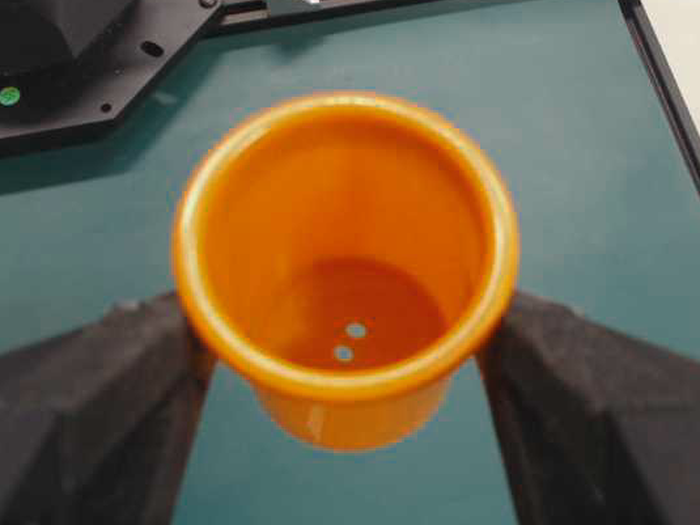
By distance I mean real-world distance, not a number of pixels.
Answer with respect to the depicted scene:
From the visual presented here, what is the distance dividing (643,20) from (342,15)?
0.16 meters

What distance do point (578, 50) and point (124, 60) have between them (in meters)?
0.23

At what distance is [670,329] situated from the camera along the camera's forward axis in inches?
14.76

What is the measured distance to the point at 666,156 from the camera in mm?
411

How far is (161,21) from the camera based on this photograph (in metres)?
0.42

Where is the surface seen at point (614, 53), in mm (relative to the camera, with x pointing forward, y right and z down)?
(436, 138, -109)

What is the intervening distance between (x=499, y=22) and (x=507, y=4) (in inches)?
0.51

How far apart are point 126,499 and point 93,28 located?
1.094 feet

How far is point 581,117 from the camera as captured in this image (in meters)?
0.42

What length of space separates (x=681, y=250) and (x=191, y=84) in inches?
10.09

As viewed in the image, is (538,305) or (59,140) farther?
(59,140)

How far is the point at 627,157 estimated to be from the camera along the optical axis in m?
0.41

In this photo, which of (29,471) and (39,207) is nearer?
(29,471)

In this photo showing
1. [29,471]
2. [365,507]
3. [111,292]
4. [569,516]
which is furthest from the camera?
[111,292]

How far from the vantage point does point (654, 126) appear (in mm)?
418

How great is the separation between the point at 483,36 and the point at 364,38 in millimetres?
63

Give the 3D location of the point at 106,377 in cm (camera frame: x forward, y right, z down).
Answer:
(10.8, -3.2, 1.5)

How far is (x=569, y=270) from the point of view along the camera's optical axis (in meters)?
0.39

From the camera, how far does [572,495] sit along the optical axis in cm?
12.4

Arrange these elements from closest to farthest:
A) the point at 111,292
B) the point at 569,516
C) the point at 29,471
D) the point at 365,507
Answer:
the point at 29,471
the point at 569,516
the point at 365,507
the point at 111,292

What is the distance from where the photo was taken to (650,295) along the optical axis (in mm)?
382

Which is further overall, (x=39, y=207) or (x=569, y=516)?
(x=39, y=207)

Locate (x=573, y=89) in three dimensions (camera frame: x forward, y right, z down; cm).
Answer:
(42.8, 11.4, -8.8)
